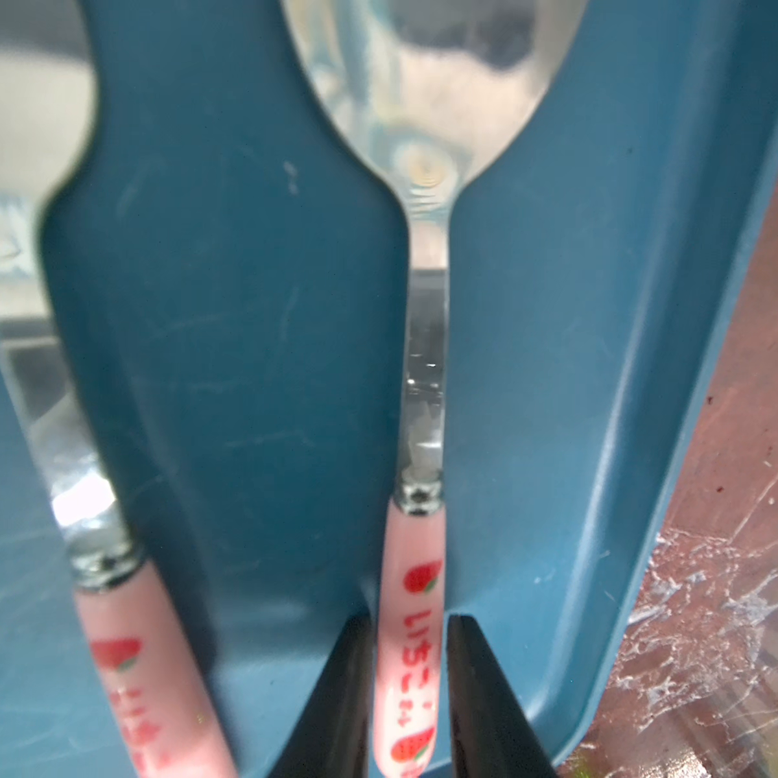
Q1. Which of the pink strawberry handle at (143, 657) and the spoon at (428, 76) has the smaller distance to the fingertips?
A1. The pink strawberry handle

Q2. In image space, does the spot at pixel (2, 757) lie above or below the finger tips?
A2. Below

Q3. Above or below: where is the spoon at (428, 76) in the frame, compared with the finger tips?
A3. Above

